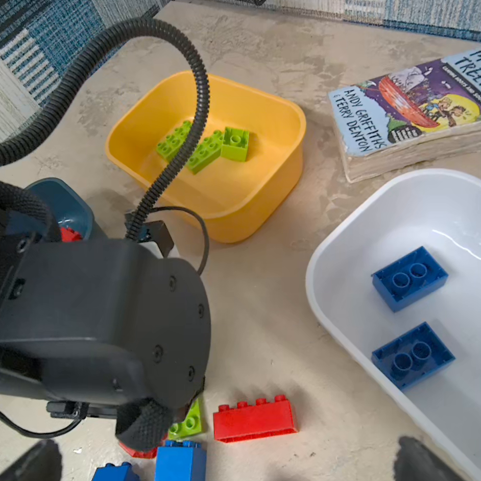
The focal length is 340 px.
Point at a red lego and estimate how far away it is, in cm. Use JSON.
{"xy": [266, 419], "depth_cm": 27.7}
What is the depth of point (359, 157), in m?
0.359
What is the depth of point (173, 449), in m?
0.285
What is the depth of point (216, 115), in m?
0.495
